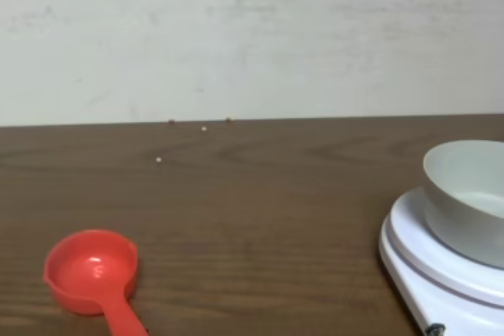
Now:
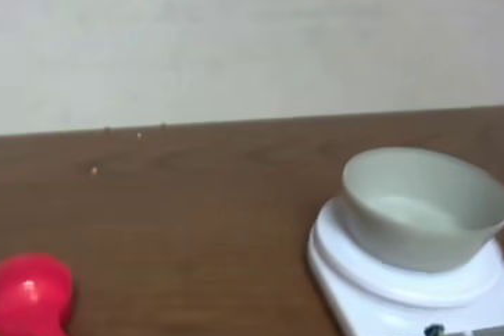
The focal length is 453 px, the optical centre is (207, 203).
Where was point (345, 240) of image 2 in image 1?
[421, 234]
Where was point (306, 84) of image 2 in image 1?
[378, 81]
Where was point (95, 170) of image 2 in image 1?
[159, 159]
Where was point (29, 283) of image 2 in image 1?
[96, 257]
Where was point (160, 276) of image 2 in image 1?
[224, 261]
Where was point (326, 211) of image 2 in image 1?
[401, 204]
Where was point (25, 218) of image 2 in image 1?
[93, 199]
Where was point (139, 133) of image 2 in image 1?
[205, 126]
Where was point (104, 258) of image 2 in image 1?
[169, 241]
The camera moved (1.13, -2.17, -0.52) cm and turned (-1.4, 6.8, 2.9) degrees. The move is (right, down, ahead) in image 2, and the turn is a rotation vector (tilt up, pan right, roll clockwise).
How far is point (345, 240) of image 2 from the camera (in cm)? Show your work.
In image 1: (421, 234)
Lens distortion: small
With the camera's turn undone = (421, 234) rotated by (1.4, -6.8, -2.9) degrees = (359, 213)
Disparity in y = 213 - 240 = -27 px
Pixels from centre = 213 - 203 = 10 px
Depth = (focal length * move down - pixels from centre * move ahead) / disparity = (453 * (-2.17) - 10 * (-0.52)) / (-27) = (-983.01 - (-5.2)) / (-27) = -977.81 / (-27) = 36.2 cm
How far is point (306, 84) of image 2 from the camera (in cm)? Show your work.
In image 1: (378, 81)
Lens distortion: small
With the camera's turn undone = (378, 81) rotated by (1.4, -6.8, -2.9) degrees = (314, 67)
Disparity in y = 67 - 84 = -17 px
Pixels from centre = 67 - 203 = -136 px
Depth = (focal length * move down - pixels from centre * move ahead) / disparity = (453 * (-2.17) - (-136) * (-0.52)) / (-17) = (-983.01 - 70.72) / (-17) = -1053.73 / (-17) = 62.0 cm
